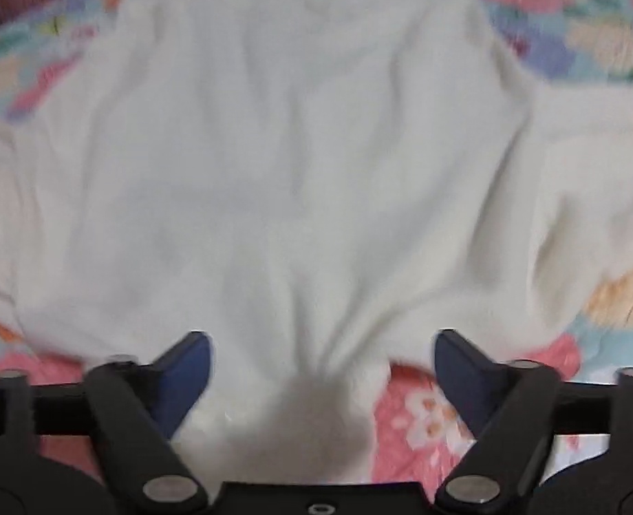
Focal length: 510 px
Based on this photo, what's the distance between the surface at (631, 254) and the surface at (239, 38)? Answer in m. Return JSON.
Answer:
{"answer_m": 0.456}
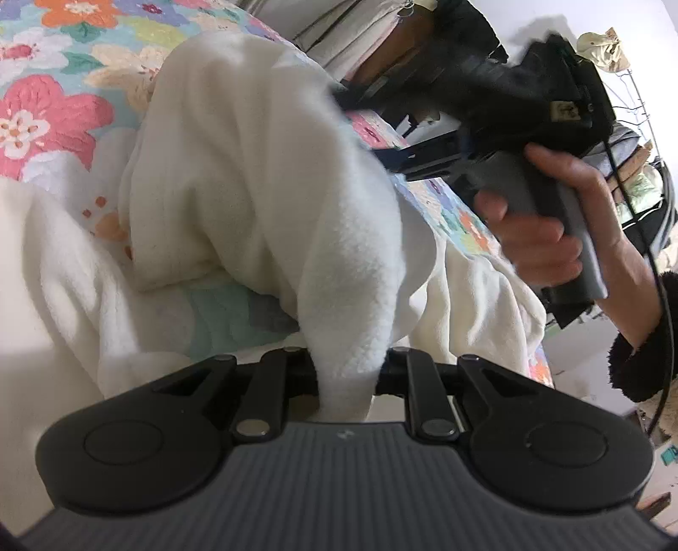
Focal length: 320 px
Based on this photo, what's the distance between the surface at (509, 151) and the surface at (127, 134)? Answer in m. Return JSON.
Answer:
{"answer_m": 0.264}
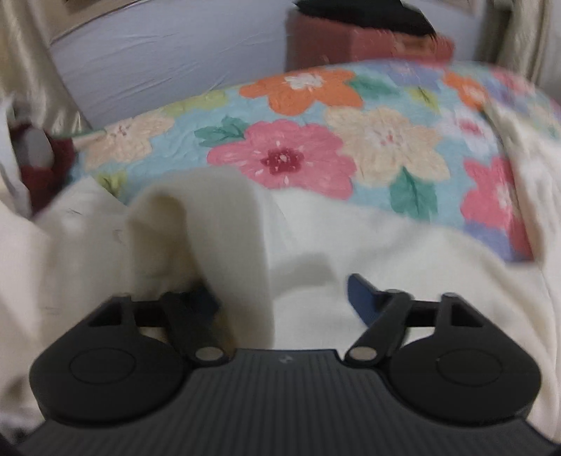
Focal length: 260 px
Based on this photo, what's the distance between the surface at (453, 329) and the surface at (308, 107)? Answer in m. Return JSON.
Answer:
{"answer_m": 0.324}
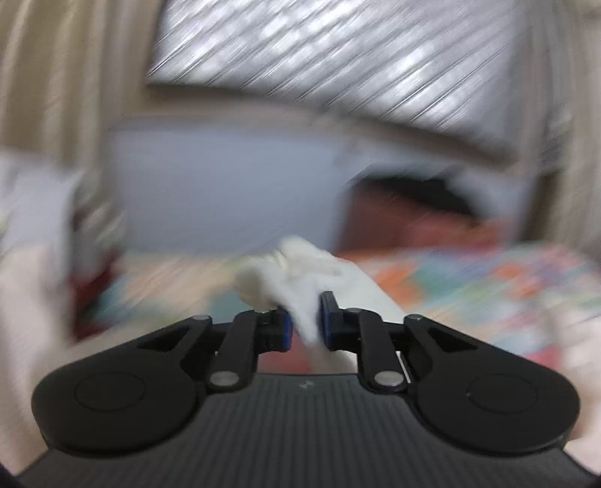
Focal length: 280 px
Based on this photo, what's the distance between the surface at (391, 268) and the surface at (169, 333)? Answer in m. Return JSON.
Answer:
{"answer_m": 0.403}
